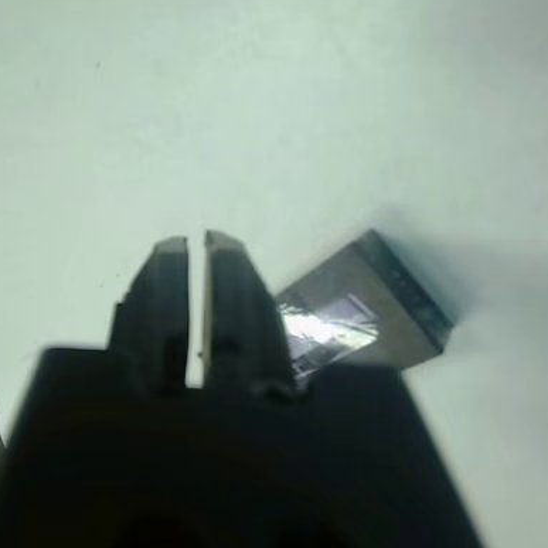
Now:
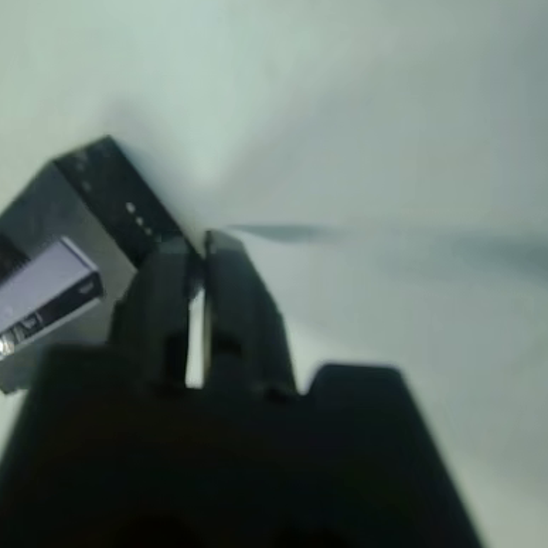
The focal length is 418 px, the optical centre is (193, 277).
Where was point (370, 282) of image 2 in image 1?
[517, 414]
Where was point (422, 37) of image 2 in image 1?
out of view
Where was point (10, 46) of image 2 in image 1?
[281, 237]
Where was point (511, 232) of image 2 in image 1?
out of view
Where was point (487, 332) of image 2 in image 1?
out of view
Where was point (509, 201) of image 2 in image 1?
out of view
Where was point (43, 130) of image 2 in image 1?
[287, 283]
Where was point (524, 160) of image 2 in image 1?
out of view
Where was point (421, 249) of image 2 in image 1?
out of view
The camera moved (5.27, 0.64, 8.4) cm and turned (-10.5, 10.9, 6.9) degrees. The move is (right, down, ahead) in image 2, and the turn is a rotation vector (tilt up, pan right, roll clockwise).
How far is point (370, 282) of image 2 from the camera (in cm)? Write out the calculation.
In image 1: (517, 414)
Lens distortion: small
With the camera's turn undone = (517, 414) rotated by (10.5, -10.9, -6.9) degrees = (405, 293)
Disparity in x = 405 - 370 = 35 px
Pixels from centre = 405 - 193 = 212 px
Depth = (focal length * move right - pixels from centre * move ahead) / disparity = (418 * 5.27 - 212 * 8.4) / 35 = (2202.86 - 1780.8) / 35 = 422.06 / 35 = 12.1 cm
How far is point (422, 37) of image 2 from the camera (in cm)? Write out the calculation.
In image 1: out of view, so can't triangulate
Depth by eye ~ 8.1 cm
